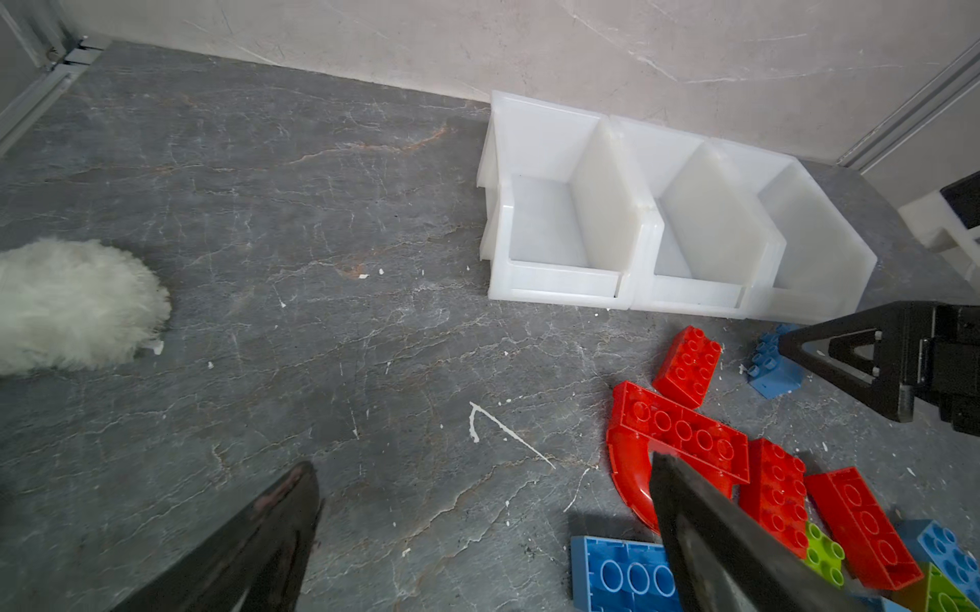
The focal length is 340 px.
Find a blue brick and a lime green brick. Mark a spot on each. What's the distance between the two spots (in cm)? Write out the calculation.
Blue brick: pixel (777, 375), depth ≈ 28.7 cm
Lime green brick: pixel (825, 553), depth ≈ 23.4 cm
Gap in the image plane ≈ 10.3 cm
Depth gap = 28.7 - 23.4 = 5.3 cm
Total distance = sqrt(gap in the image plane^2 + depth gap^2) = sqrt(10.3^2 + 5.3^2) = 11.6 cm
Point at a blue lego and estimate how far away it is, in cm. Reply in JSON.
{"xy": [620, 572], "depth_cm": 18.8}
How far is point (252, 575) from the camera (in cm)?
7.1
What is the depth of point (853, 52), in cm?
49.7
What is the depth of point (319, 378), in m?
0.226
